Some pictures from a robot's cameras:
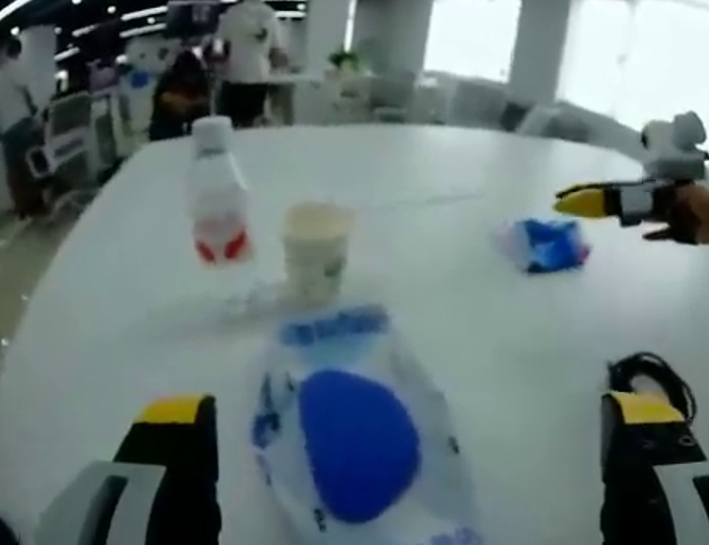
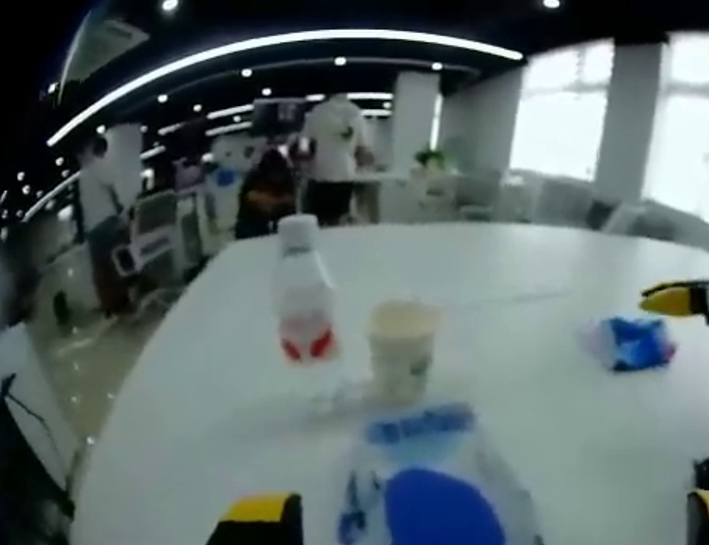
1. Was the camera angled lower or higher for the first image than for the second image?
lower
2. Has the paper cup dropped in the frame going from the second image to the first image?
no
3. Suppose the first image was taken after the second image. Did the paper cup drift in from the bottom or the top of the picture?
the bottom
